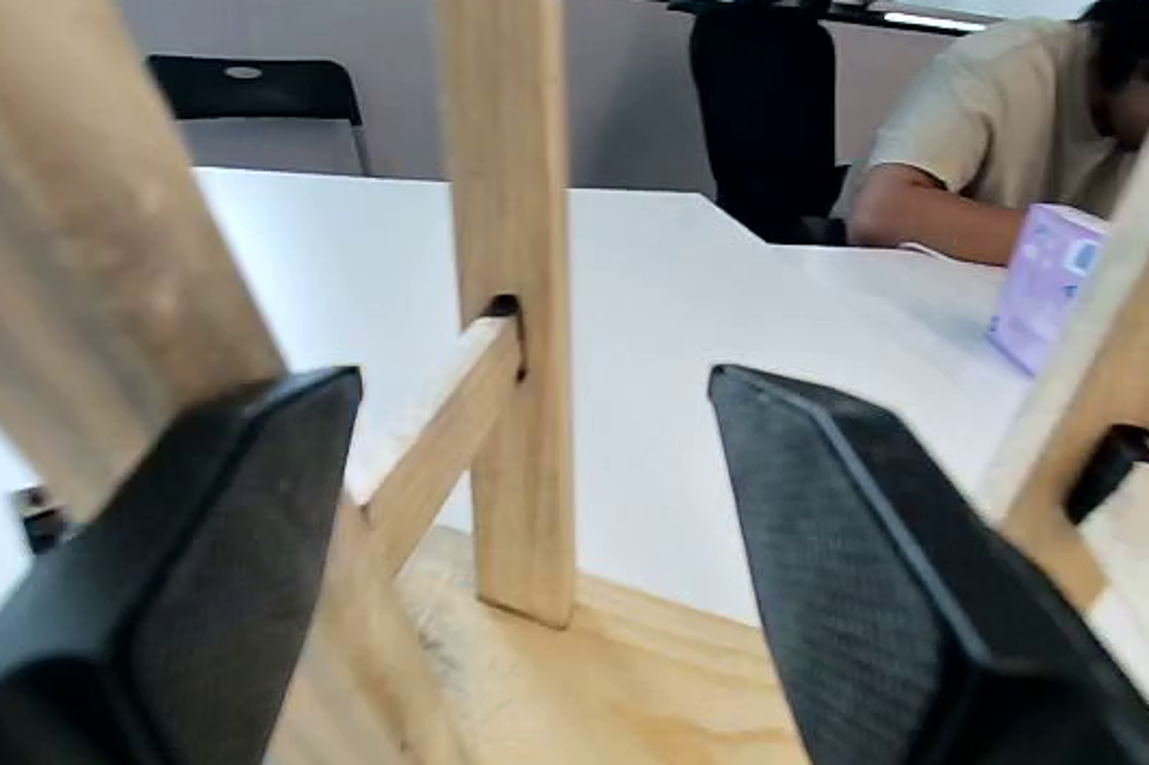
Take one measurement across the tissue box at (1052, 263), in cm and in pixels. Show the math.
Real size ≈ 12.7 cm
Endpoints: (1017, 363), (1072, 208)
Size in the image = √((1072 − 1017)² + (363 − 208)²) = 164 px
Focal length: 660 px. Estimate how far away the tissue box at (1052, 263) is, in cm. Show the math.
Depth = focal length × real size ÷ size in the image = 660 × 12.7 ÷ 164 = 51.1 cm
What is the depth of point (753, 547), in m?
0.087
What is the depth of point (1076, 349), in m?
0.124
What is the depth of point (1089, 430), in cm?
12.8
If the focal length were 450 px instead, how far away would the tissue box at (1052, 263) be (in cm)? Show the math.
Depth = focal length × real size ÷ size in the image = 450 × 12.7 ÷ 164 = 34.8 cm
